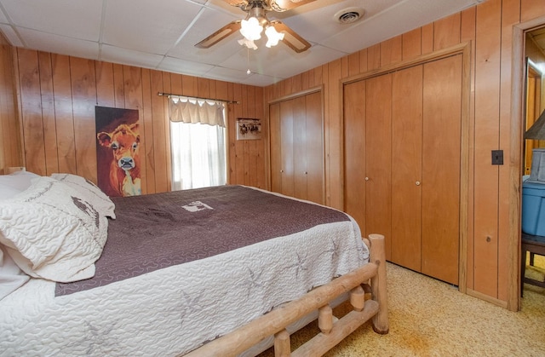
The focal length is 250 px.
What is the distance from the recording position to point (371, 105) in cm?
283

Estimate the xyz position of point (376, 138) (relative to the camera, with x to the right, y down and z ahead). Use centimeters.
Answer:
(117, -45, 281)

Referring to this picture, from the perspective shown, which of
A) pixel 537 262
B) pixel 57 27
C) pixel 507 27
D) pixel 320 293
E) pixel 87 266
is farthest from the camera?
pixel 537 262

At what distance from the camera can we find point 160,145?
3.50 m

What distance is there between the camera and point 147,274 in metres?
1.01

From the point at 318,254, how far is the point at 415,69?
2093 mm

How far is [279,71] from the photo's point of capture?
355cm

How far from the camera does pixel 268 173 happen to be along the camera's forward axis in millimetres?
4496

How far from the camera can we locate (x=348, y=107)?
3.09m

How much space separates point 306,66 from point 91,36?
2.41 meters

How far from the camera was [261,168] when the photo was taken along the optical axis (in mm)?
4527

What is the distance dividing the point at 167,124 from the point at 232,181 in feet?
4.23

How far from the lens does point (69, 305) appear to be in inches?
33.5

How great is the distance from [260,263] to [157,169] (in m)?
2.75

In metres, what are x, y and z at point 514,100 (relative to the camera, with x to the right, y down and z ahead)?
(1.77, -0.56, 1.83)

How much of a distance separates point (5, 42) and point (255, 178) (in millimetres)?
3314

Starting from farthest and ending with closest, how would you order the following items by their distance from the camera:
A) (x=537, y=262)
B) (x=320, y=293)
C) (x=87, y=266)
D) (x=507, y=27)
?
(x=537, y=262) → (x=507, y=27) → (x=320, y=293) → (x=87, y=266)

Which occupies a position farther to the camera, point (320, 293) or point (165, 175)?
point (165, 175)

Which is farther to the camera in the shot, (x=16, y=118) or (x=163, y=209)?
(x=16, y=118)

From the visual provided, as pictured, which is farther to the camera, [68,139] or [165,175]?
[165,175]

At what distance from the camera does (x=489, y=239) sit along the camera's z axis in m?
2.01

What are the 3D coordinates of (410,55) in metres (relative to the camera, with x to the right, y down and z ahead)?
(1.33, -1.19, 2.44)

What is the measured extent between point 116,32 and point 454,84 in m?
3.08
